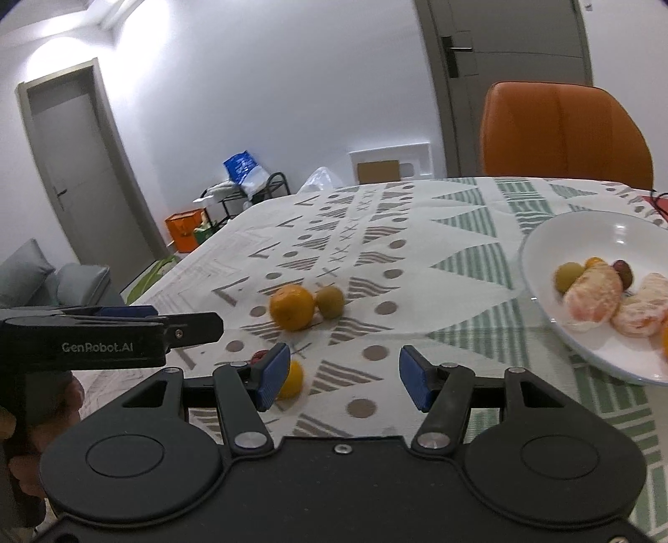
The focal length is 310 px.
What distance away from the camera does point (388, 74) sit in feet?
4.52

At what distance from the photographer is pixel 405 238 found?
0.33 meters

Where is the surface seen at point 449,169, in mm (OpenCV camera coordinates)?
(585, -584, 1571)

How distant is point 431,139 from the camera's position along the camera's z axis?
1517 millimetres

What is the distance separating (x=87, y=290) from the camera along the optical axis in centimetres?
113.2

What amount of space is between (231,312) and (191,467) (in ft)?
0.90

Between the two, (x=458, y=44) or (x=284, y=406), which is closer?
(x=284, y=406)

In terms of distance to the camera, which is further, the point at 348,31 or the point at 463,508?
the point at 348,31

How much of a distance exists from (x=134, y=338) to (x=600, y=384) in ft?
0.85

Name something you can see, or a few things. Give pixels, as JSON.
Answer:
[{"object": "yellow fruit", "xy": [291, 379]}]

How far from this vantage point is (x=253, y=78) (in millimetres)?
1597

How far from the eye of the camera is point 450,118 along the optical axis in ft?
4.62

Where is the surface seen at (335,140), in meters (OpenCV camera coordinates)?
(-0.045, -0.791, 1.698)

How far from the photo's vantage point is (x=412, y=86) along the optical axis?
1.38 m

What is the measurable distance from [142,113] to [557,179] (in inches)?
111.89

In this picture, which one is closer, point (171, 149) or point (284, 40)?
point (284, 40)

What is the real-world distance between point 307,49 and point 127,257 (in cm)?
219.0

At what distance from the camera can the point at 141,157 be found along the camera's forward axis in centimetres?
218.8
